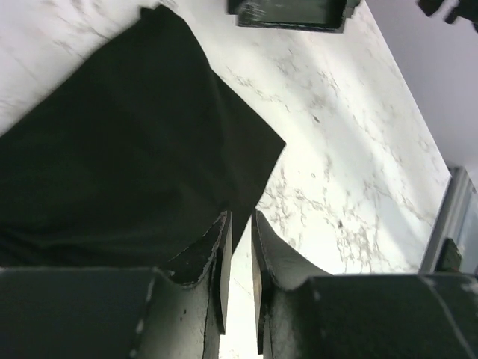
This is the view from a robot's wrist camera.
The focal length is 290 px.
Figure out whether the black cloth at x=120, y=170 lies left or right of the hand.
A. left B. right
A
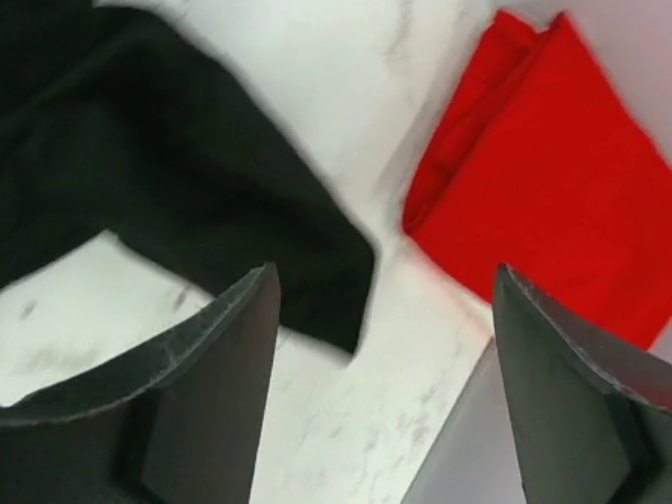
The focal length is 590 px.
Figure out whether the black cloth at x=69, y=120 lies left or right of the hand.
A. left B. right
A
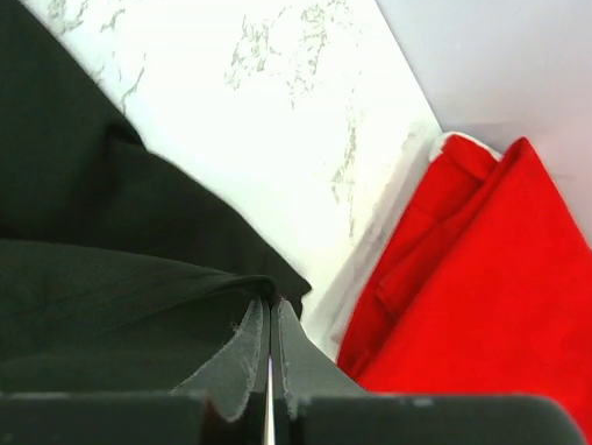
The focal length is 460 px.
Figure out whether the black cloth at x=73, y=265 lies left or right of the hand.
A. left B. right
A
